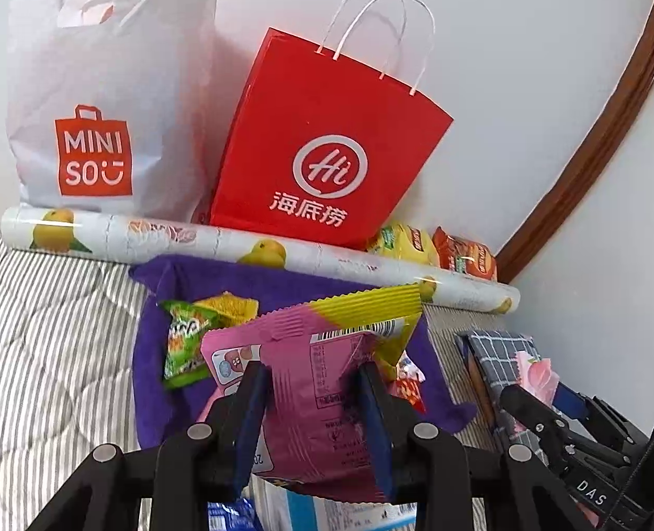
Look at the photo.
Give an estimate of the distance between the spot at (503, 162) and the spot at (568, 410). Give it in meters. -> 0.511 m.
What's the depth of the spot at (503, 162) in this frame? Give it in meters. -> 0.547 m.
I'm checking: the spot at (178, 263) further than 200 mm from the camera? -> Yes.
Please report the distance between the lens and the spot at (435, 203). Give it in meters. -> 0.592 m.
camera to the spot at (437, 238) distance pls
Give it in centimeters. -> 63.0 cm.
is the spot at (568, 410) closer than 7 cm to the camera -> No.
